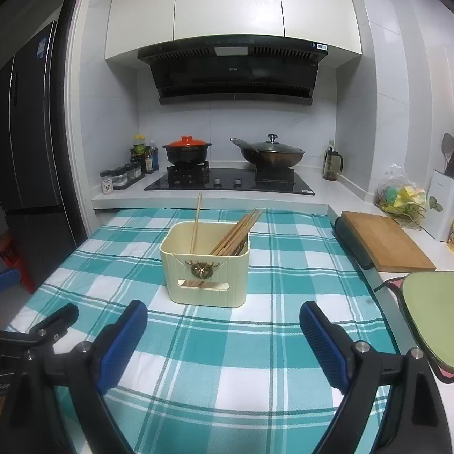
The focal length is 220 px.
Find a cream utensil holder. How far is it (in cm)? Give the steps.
Position in the image: (226, 287)
Edges: (162, 260), (248, 266)
Size in the image = √((248 − 162)² + (266 − 260)²) = 86 px
Physical size ≈ 15.2 cm
Distance = focal length × physical size / size in the image = 220 × 15.2 / 86 = 38.9 cm
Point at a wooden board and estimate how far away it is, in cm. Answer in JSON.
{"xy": [392, 249], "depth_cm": 42.6}
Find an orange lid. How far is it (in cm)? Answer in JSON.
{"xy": [188, 140], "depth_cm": 96.6}
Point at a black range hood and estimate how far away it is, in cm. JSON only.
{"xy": [219, 66], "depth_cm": 83.2}
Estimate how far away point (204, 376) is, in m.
0.28
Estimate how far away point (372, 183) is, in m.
0.75
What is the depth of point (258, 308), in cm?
40.9
